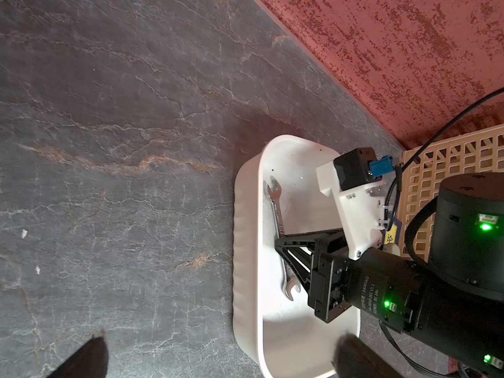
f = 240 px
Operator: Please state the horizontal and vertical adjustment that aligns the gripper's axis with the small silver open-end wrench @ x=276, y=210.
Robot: 7.5 cm right and 5.8 cm down
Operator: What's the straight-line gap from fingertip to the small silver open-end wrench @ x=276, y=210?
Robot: 24.9 cm
